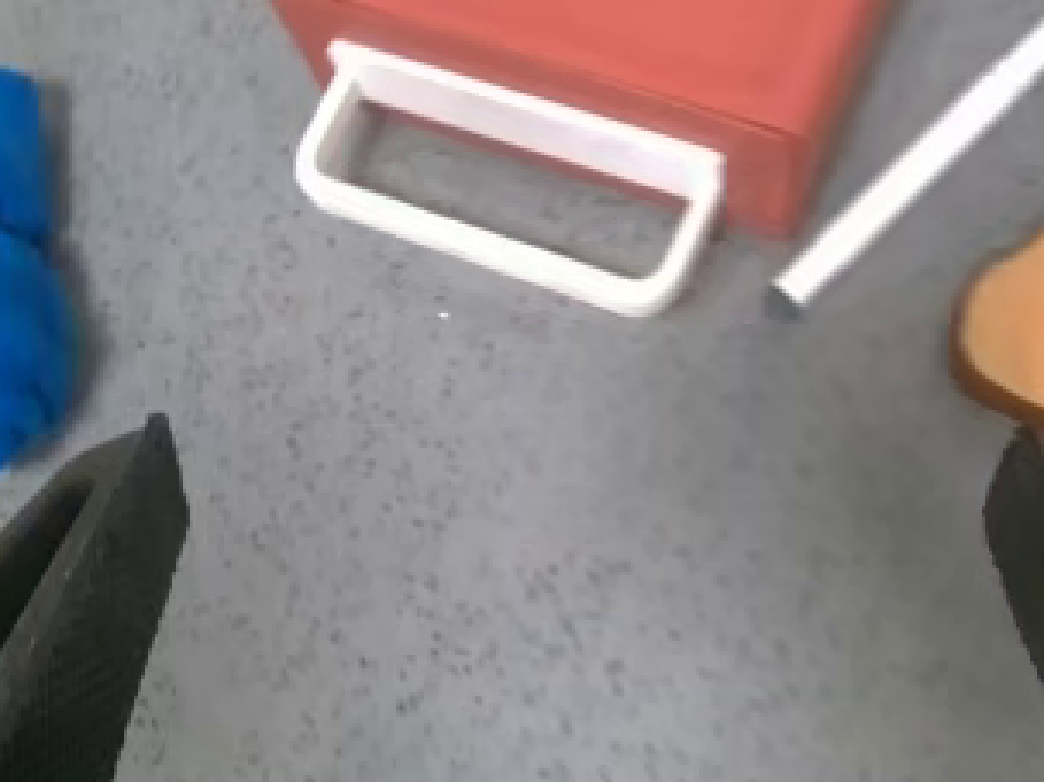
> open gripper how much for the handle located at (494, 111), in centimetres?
5.8 centimetres.
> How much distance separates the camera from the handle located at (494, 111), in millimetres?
390 millimetres.
